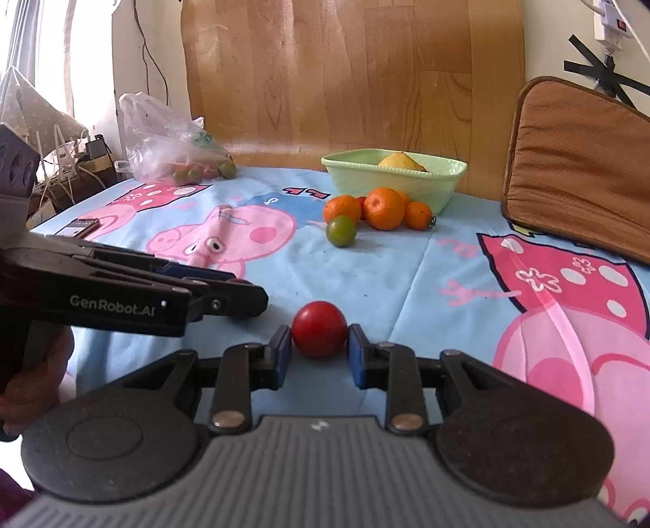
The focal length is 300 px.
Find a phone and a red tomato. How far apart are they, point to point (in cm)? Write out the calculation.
Phone: at (81, 226), depth ≈ 33.8 cm
Red tomato: at (319, 329), depth ≈ 13.7 cm
Difference in the image plane ≈ 35.3 cm
Depth difference = 33.8 − 13.7 = 20.1 cm
Distance = √(difference in the image plane² + depth difference²) = √(35.3² + 20.1²) = 40.6 cm
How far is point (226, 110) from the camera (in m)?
0.634
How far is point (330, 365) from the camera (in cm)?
14.3
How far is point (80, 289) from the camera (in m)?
0.084
